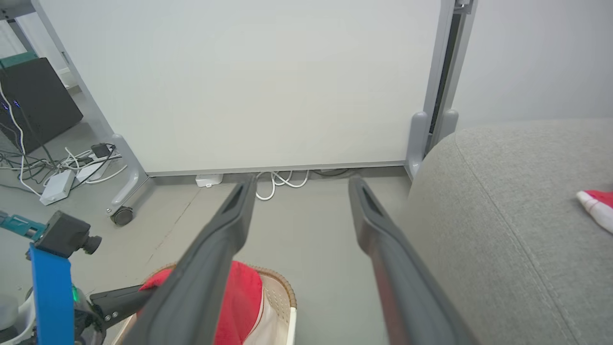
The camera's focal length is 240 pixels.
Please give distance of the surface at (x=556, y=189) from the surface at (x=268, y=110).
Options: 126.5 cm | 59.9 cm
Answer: 59.9 cm
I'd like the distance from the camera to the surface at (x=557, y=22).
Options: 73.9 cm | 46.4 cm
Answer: 46.4 cm
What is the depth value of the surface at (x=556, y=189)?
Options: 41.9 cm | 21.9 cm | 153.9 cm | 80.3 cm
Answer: 21.9 cm
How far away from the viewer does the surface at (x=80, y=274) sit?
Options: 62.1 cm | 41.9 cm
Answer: 62.1 cm
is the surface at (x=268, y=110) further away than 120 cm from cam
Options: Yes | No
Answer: No
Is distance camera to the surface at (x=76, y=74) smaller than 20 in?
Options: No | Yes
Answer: No
